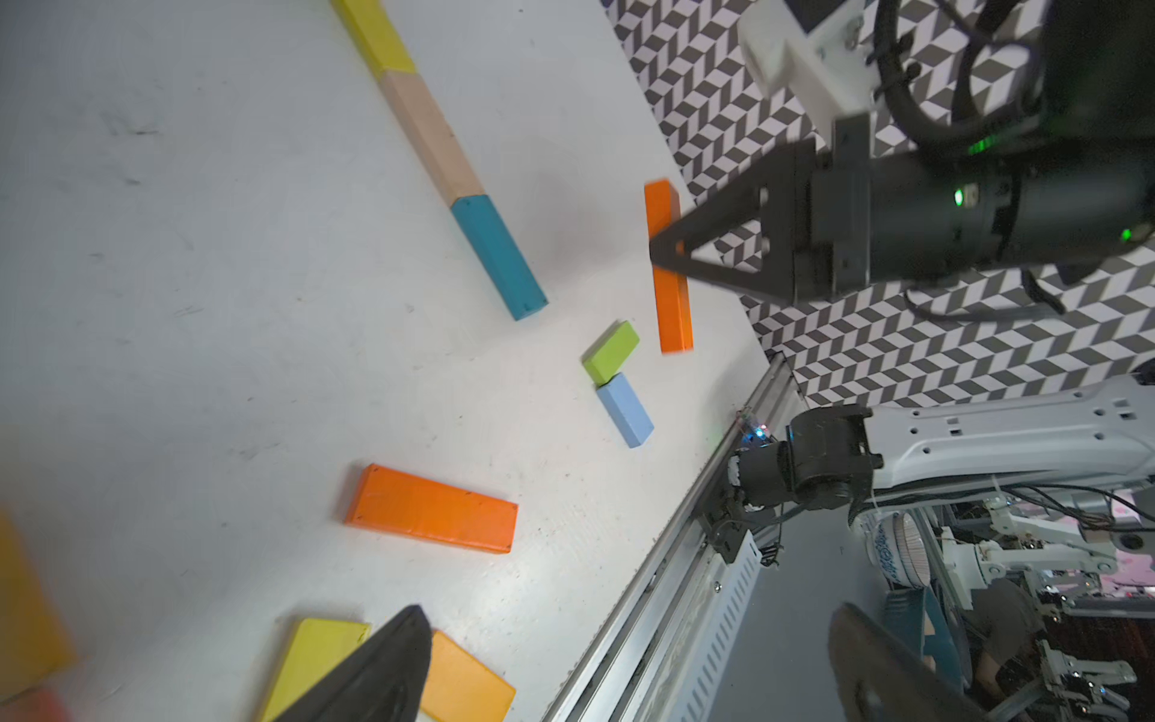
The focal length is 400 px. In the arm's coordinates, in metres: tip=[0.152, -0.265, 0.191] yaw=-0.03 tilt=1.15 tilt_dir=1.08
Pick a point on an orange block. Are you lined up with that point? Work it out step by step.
Orange block: pixel (406, 505)
Where the gripper would land if lowered straight down: (374, 614)
Error right in the picture ≈ 0.002 m
Error up in the picture ≈ 0.048 m
Picture right, in the arm's axes = (cos(yaw), sin(yaw)) = (cos(-0.03), sin(-0.03)) = (1.000, -0.030)
Picture up, in the arm's axes = (-sin(yaw), cos(yaw)) = (0.030, 1.000)
Move = error right * picture right + error up * picture up = 0.002 * (1.000, -0.030) + 0.048 * (0.030, 1.000) = (0.003, 0.048) m
Goal = tip + move = (0.152, -0.265) + (0.003, 0.048) = (0.155, -0.217) m
Length of the move = sqrt(0.003^2 + 0.048^2) = 0.048 m
Lined up (within 0.02 m)? 0.048 >= 0.02, so no
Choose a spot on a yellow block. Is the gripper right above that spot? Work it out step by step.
Yellow block: pixel (326, 640)
Where the gripper would land if lowered straight down: (374, 614)
Error right in the picture ≈ -0.020 m
Error up in the picture ≈ -0.010 m
Picture right, in the arm's axes = (cos(yaw), sin(yaw)) = (cos(-0.03), sin(-0.03)) = (1.000, -0.030)
Picture up, in the arm's axes = (-sin(yaw), cos(yaw)) = (0.030, 1.000)
Move = error right * picture right + error up * picture up = -0.020 * (1.000, -0.030) + (-0.010) * (0.030, 1.000) = (-0.020, -0.009) m
Goal = tip + move = (0.152, -0.265) + (-0.020, -0.009) = (0.132, -0.274) m
Length of the move = sqrt((-0.020)^2 + (-0.009)^2) = 0.022 m
Lined up (within 0.02 m)? 0.022 >= 0.02, so no
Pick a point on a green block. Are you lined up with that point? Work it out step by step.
Green block: pixel (603, 362)
Where the gripper would land if lowered straight down: (374, 614)
Error right in the picture ≈ 0.142 m
Error up in the picture ≈ 0.187 m
Picture right, in the arm's axes = (cos(yaw), sin(yaw)) = (cos(-0.03), sin(-0.03)) = (1.000, -0.030)
Picture up, in the arm's axes = (-sin(yaw), cos(yaw)) = (0.030, 1.000)
Move = error right * picture right + error up * picture up = 0.142 * (1.000, -0.030) + 0.187 * (0.030, 1.000) = (0.148, 0.183) m
Goal = tip + move = (0.152, -0.265) + (0.148, 0.183) = (0.300, -0.082) m
Length of the move = sqrt(0.148^2 + 0.183^2) = 0.235 m
Lined up (within 0.02 m)? 0.235 >= 0.02, so no
